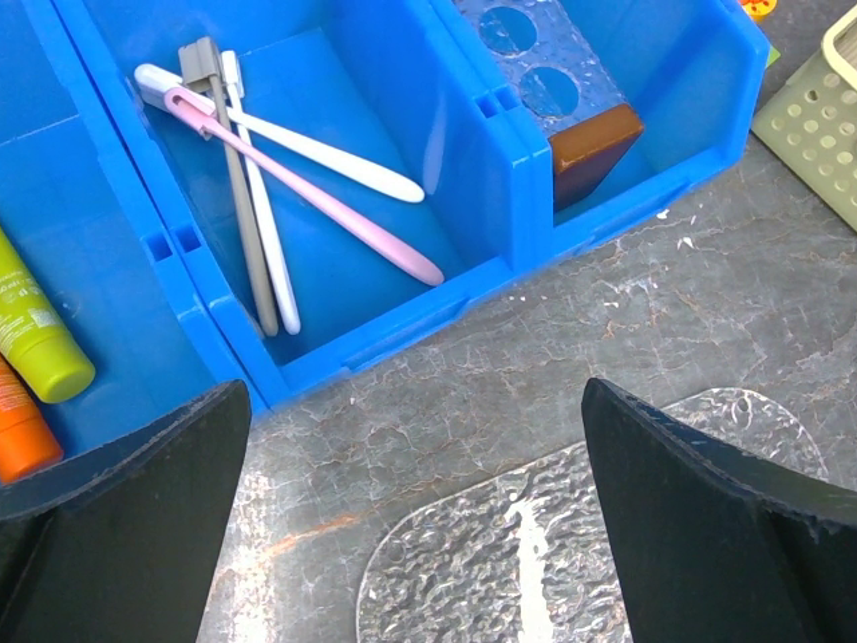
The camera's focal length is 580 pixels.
[request] how far the pink toothbrush at (182, 103) from gripper fingers
[reply] 26.6 cm
[request] Please say distance from gripper finger tip until the orange tube at (10, 432).
[reply] 23.3 cm
